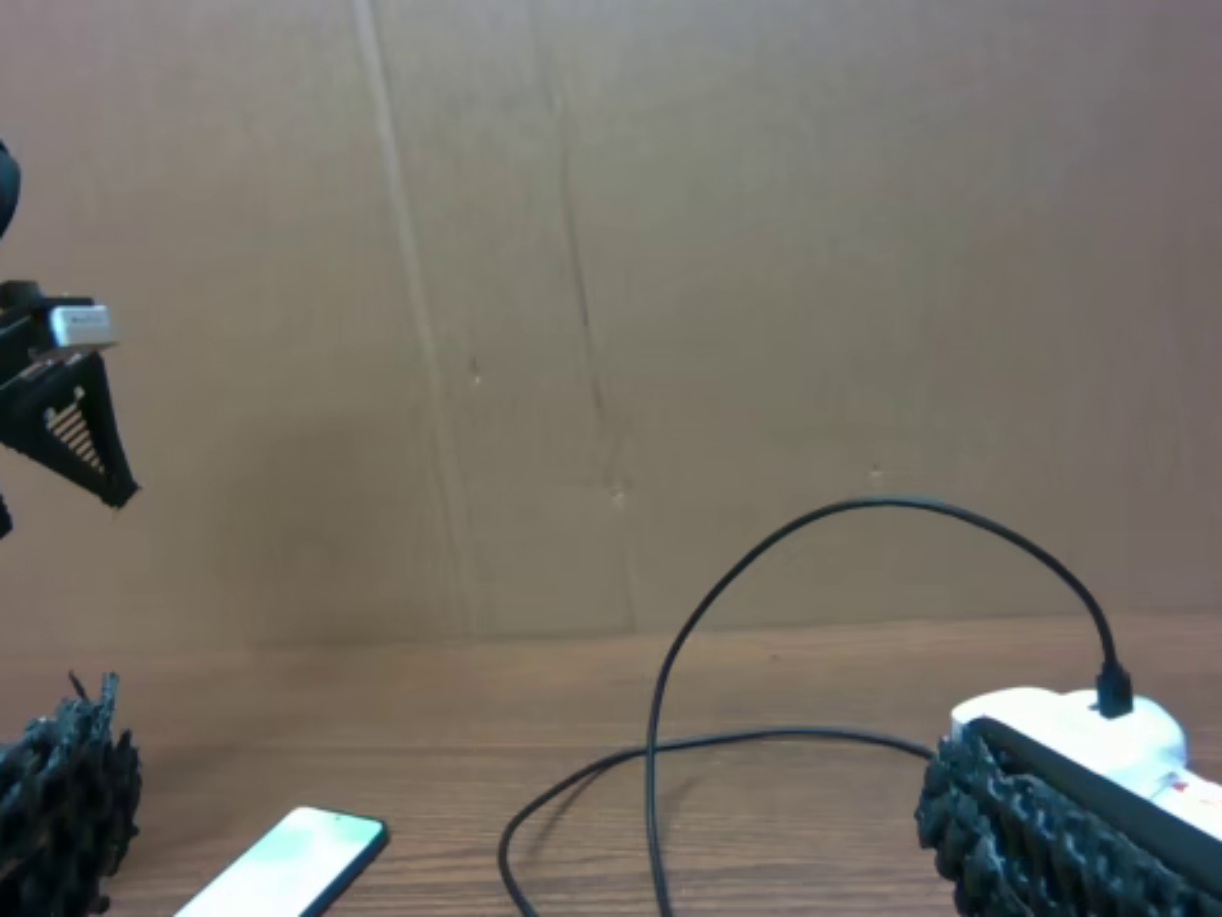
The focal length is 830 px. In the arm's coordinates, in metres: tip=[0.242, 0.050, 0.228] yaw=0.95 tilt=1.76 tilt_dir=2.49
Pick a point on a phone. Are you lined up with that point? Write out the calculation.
Phone: pixel (288, 877)
Spot straight below the gripper: below the image
Gap right in the image ≈ -0.191 m
Gap up in the image ≈ 0.293 m
Image right, in the arm's axes = (cos(yaw), sin(yaw)) = (cos(0.95), sin(0.95)) = (0.582, 0.813)
Image up, in the arm's axes = (-sin(yaw), cos(yaw)) = (-0.813, 0.582)
Move = gap right * image right + gap up * image up = -0.191 * (0.582, 0.813) + 0.293 * (-0.813, 0.582) = (-0.349, 0.015) m
Target = tip + move = (0.242, 0.050) + (-0.349, 0.015) = (-0.107, 0.065) m
Distance to move = sqrt((-0.349)^2 + 0.015^2) = 0.349 m
Lined up (within 0.02 m)? 0.349 >= 0.02, so no
